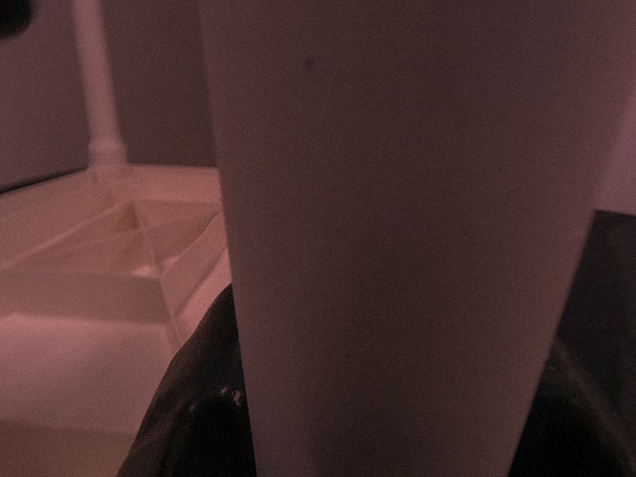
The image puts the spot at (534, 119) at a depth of 4 cm.
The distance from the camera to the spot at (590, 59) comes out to 4 cm.
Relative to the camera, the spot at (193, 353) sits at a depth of 6 cm.
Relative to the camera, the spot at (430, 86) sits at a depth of 4 cm.
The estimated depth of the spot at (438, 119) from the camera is 4 cm.
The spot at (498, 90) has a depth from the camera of 4 cm.
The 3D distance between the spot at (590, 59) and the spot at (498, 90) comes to 1 cm.
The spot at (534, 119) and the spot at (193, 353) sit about 6 cm from each other.
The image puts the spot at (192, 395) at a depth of 6 cm.
